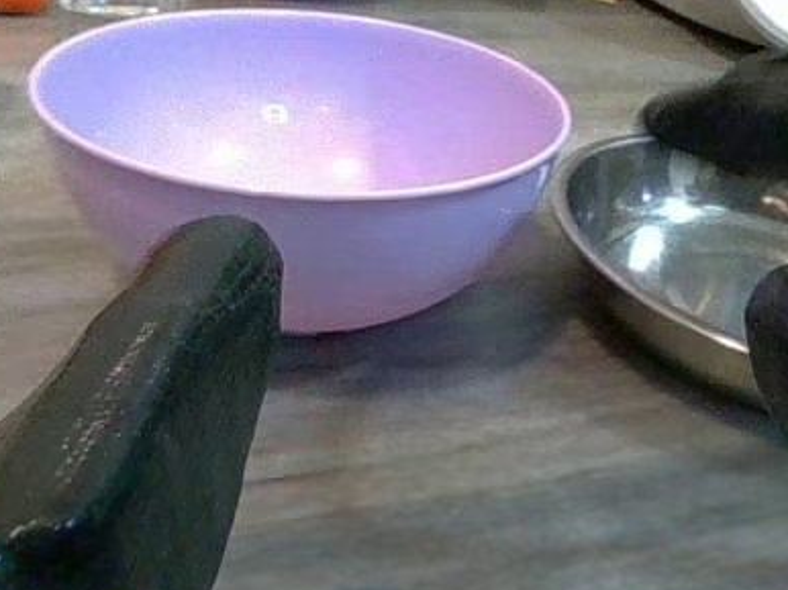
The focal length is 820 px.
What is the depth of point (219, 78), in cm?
26.9
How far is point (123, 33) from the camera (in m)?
0.24
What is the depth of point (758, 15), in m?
0.52
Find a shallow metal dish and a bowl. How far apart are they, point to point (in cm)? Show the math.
Shallow metal dish: pixel (682, 235), depth: about 28.6 cm
Bowl: pixel (388, 148), depth: about 28.0 cm
Offset across the image: about 10.6 cm
Depth offset = 28.6 - 28.0 = 0.6 cm
Total distance = sqrt(offset across the image^2 + depth offset^2) = sqrt(10.6^2 + 0.6^2) = 10.6 cm
